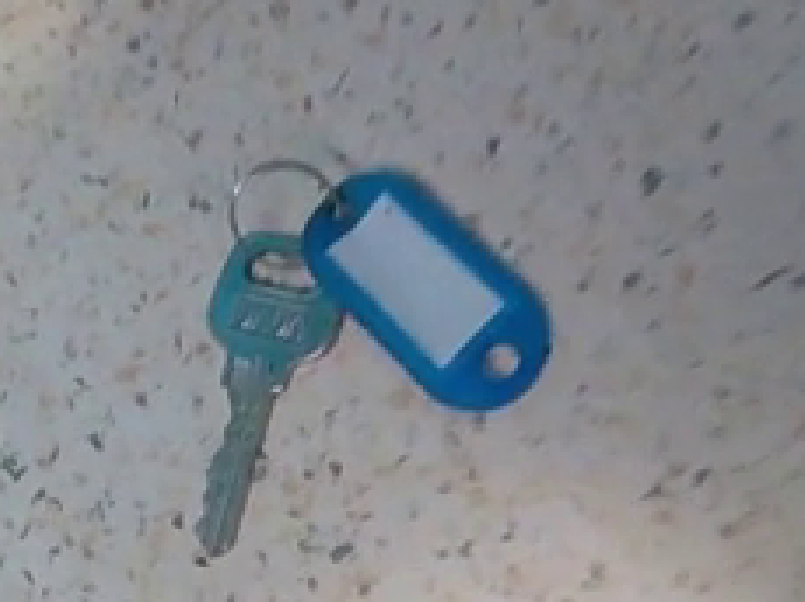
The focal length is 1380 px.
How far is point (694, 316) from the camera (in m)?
0.202
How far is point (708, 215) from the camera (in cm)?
20.5
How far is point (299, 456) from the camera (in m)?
0.220
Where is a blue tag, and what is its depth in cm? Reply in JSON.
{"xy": [439, 295], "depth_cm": 21.6}
